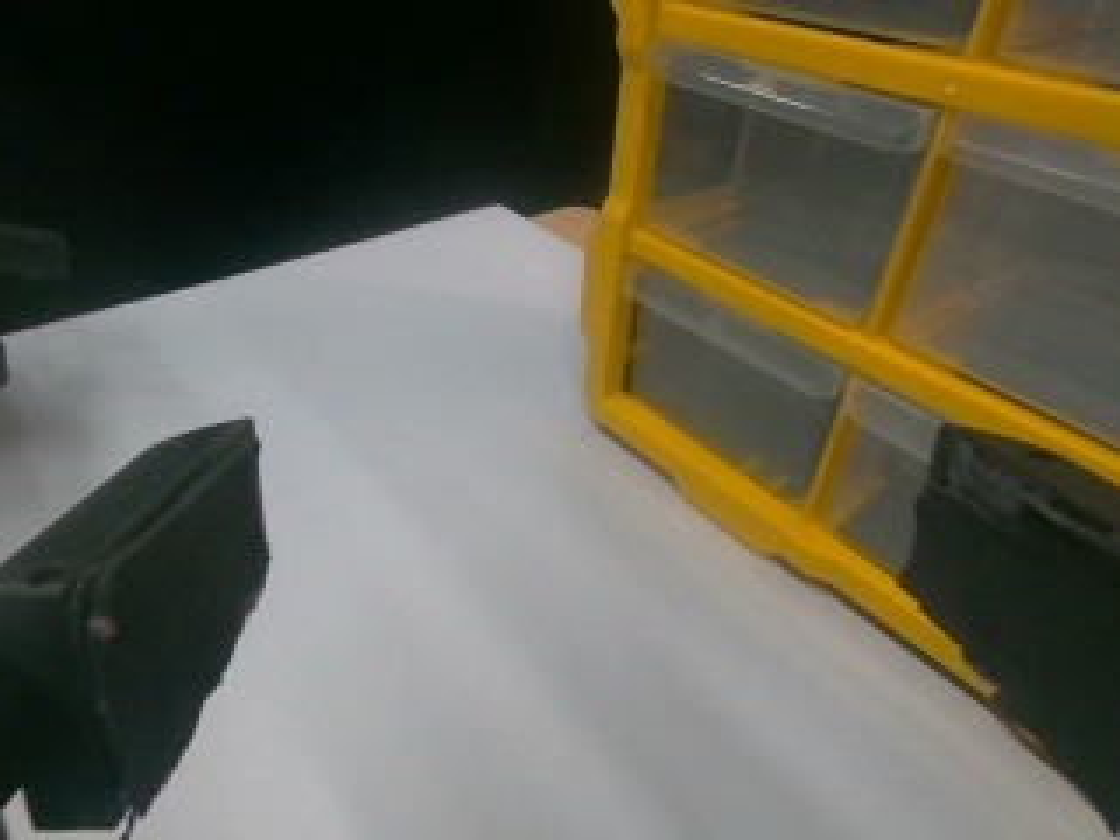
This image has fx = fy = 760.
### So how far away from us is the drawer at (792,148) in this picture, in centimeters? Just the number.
28.2

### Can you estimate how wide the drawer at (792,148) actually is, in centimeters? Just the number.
7.8

